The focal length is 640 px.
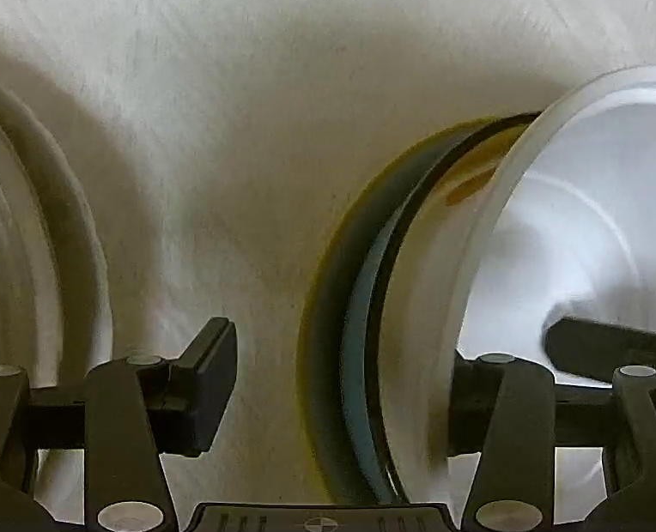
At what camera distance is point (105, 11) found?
0.23 meters

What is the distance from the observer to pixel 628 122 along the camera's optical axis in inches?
5.85

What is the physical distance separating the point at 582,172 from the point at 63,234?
0.475 feet

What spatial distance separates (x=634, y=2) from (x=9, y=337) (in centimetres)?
34.7

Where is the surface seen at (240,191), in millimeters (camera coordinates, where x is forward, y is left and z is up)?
(234, 32, 27)

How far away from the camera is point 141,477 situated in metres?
0.07

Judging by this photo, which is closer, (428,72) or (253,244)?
(253,244)

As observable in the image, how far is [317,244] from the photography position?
0.24 meters

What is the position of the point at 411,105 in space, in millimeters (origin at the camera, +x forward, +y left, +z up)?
(260, -35, 66)

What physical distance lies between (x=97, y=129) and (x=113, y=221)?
3.5 centimetres

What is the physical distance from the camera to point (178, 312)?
219mm

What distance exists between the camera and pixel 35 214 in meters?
0.16

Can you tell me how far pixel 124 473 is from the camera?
73mm

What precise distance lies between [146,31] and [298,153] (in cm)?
7.7

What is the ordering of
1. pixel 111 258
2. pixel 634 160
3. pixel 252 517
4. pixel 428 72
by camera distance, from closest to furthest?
pixel 252 517
pixel 634 160
pixel 111 258
pixel 428 72

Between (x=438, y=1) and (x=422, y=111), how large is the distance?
5.9 cm

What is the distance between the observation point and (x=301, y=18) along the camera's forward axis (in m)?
0.25

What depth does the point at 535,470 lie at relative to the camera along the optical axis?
73 mm

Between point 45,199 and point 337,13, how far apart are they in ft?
0.50

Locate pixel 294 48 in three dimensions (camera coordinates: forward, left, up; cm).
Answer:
(25.0, 1.3, 8.7)

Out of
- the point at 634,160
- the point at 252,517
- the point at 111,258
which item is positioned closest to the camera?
the point at 252,517

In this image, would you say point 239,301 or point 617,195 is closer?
point 617,195
